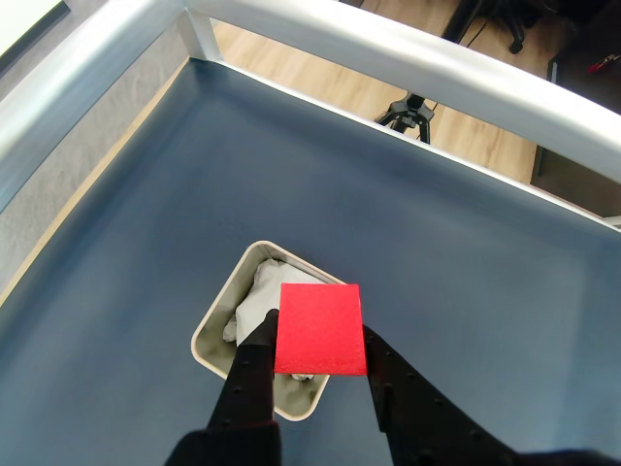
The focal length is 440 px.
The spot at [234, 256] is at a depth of 31.3 centimeters.
